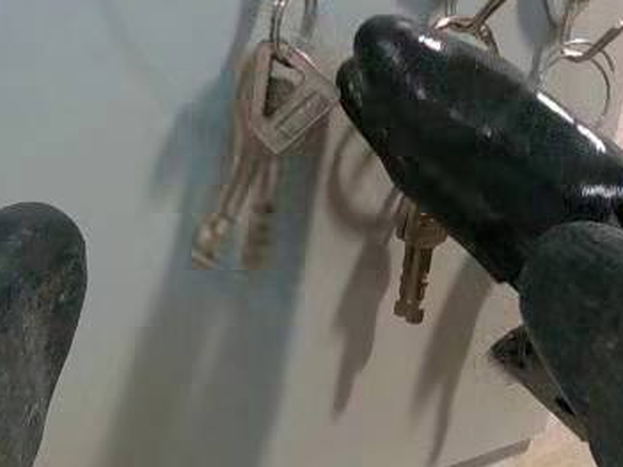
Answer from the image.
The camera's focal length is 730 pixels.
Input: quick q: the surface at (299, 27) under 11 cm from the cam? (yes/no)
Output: no
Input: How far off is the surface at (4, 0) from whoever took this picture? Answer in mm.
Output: 134 mm
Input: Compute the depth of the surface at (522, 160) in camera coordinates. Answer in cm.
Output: 15 cm
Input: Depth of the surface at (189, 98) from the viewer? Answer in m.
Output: 0.17 m
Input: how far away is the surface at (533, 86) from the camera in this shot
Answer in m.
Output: 0.16 m
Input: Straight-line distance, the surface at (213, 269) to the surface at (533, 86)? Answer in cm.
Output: 9 cm
